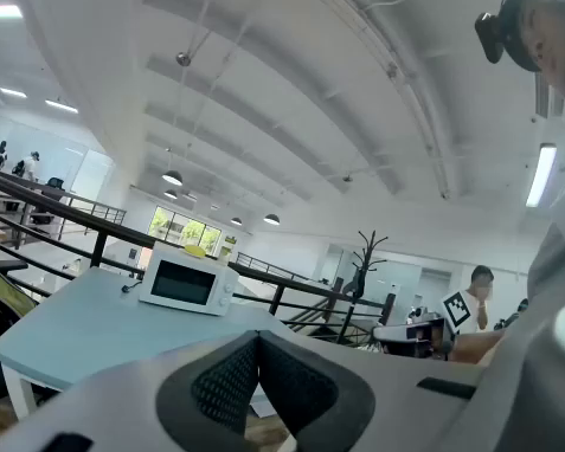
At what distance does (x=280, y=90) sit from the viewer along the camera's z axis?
8.802 feet

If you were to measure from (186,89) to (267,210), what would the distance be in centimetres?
499.0

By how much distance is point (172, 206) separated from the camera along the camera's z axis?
5.961m

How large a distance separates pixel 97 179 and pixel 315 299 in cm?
655.0

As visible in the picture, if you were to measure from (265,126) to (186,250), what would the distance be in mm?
3556

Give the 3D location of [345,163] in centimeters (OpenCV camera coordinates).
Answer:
(148.7, -146.7, 412.7)

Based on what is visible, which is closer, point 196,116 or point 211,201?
point 196,116

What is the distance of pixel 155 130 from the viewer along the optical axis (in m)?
4.149

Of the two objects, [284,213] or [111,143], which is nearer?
[111,143]

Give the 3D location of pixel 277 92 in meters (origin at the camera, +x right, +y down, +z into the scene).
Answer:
(-0.019, -2.291, 2.748)

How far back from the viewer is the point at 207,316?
0.765 m

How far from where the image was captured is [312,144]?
3905 millimetres

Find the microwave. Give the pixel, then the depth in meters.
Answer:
(187, 283), 0.711 meters

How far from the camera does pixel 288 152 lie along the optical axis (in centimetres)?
434.0

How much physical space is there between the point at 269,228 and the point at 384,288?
4.478 meters

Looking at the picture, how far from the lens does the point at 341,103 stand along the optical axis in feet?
8.407

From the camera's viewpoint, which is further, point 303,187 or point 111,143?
point 303,187

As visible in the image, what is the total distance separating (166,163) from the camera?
583.2cm
